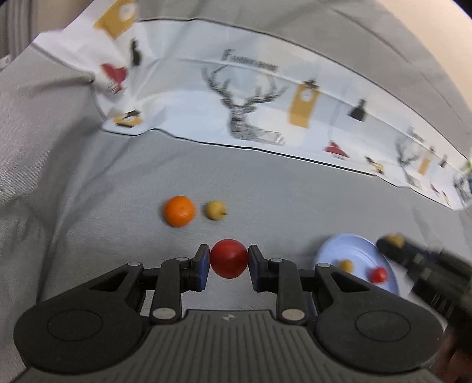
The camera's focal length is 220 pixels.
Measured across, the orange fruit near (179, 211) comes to 0.039 m.
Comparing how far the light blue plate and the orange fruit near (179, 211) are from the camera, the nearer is the orange fruit.
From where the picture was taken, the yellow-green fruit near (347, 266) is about 0.286 m away.
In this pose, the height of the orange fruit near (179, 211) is 0.028 m.
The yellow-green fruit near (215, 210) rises 0.018 m from the tabletop.
